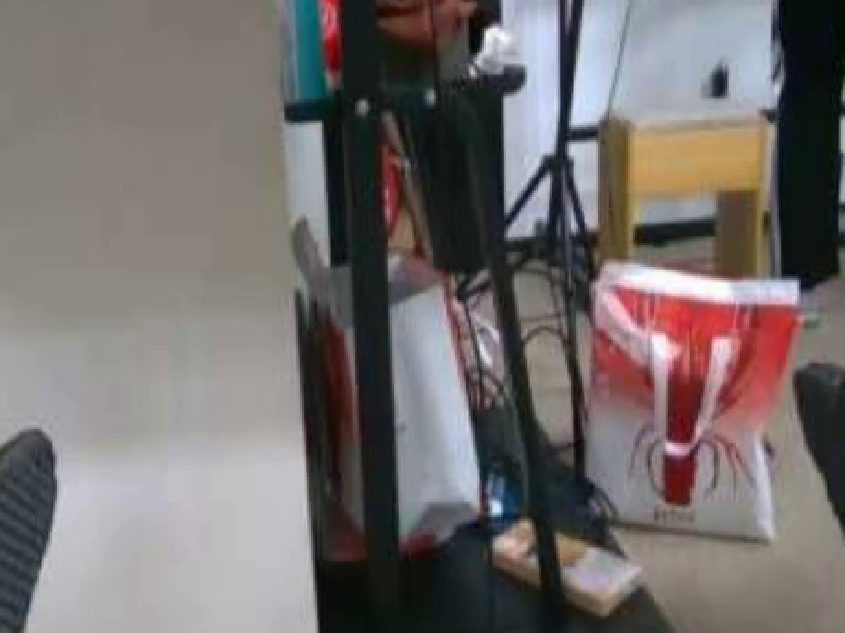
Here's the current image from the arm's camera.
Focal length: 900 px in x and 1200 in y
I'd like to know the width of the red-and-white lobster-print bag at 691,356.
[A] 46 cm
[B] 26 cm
[B] 26 cm
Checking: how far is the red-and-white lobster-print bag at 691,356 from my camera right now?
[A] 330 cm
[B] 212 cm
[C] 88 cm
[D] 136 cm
[D] 136 cm
